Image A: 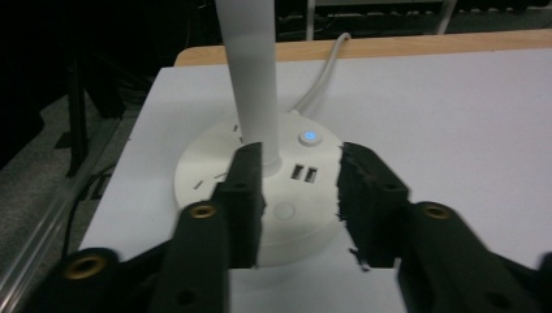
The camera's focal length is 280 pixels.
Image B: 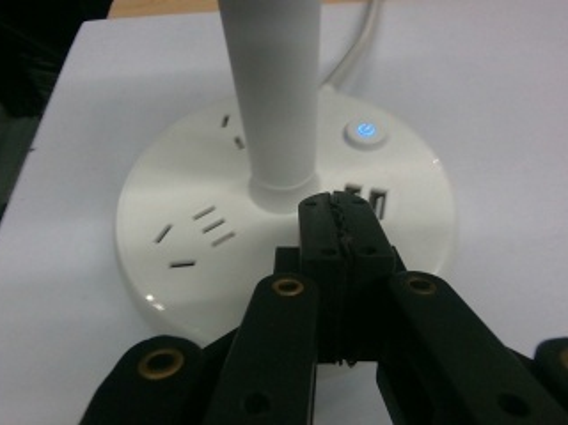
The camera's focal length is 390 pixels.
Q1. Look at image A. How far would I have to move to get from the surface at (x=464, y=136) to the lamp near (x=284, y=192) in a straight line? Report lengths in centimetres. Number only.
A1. 17.6

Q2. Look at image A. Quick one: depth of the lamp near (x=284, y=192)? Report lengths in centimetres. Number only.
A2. 16.9

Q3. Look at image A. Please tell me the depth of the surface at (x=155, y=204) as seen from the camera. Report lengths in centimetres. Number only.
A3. 20.6

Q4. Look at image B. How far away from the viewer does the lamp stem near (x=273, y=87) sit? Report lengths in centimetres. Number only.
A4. 9.2

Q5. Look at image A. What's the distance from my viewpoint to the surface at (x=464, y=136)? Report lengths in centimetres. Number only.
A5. 24.1

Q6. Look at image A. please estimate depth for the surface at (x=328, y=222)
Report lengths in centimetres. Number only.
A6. 15.7

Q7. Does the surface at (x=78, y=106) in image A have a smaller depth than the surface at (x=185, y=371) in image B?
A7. No.

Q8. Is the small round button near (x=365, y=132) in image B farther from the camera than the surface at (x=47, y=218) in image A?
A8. No.

